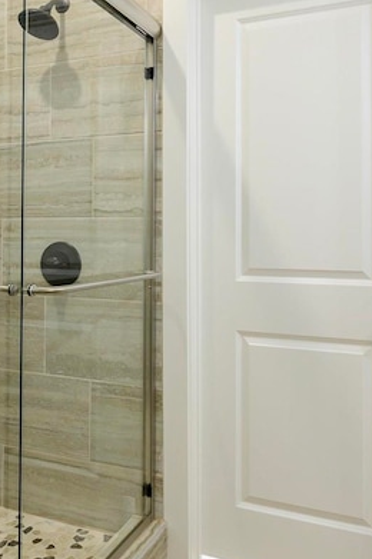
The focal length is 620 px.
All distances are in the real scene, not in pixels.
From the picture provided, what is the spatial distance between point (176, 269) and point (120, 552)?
0.83 metres

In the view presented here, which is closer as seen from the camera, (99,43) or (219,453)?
(99,43)

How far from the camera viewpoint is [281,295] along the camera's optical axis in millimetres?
1956

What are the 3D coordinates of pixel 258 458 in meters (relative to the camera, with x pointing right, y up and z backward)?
(0.21, -0.54, -2.03)

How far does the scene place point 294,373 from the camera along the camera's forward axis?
1.96 metres

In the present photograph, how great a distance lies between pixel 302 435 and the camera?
1974mm

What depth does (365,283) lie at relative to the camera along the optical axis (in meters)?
1.86

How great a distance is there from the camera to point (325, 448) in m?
1.95

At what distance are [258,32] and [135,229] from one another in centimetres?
73

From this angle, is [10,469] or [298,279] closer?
[10,469]

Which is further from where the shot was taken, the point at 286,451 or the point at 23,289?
the point at 286,451

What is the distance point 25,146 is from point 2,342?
1.66 feet

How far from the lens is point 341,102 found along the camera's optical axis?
183 centimetres

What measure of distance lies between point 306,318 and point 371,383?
25cm

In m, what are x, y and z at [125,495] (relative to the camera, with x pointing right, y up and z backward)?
(-0.19, -0.64, -1.95)

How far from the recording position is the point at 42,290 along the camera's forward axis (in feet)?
5.04

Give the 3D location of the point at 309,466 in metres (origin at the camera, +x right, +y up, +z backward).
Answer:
(0.36, -0.54, -1.97)

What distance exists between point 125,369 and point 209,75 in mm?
976

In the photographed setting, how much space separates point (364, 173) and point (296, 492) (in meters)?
0.97

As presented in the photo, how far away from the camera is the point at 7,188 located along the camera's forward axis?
1498 millimetres

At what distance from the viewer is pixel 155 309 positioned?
2.04m
